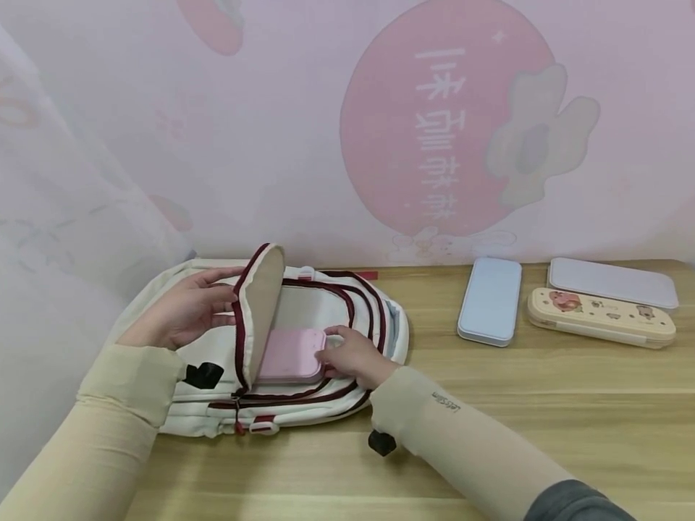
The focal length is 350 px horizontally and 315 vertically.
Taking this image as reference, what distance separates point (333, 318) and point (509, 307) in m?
0.302

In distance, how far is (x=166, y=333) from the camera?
39.7 cm

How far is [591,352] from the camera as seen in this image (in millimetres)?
510

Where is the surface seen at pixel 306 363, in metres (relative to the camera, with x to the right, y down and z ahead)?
(-0.059, 0.169, 0.527)

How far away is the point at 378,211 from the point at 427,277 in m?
0.205

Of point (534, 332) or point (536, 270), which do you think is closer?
point (534, 332)

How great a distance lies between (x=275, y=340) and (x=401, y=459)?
263 millimetres

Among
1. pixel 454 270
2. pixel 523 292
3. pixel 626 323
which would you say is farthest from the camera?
pixel 454 270

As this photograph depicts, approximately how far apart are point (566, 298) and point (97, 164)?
783 millimetres

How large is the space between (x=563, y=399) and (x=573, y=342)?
0.114 metres

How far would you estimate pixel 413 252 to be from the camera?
2.232ft

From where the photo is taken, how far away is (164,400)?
36.7 cm

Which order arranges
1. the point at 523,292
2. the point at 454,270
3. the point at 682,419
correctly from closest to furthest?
the point at 682,419, the point at 523,292, the point at 454,270

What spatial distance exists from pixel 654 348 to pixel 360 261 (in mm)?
525

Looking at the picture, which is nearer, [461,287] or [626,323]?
[626,323]

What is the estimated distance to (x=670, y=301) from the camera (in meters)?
0.529

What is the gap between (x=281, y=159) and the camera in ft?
1.792

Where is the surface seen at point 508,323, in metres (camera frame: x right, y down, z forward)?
(0.261, 0.115, 0.544)

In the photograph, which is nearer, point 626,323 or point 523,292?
point 626,323

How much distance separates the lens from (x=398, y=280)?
0.707 metres

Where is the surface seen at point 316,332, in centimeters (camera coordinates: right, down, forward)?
(-4.7, 12.8, 56.9)

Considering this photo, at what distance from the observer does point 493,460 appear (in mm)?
313

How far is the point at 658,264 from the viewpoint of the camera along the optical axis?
2.035ft
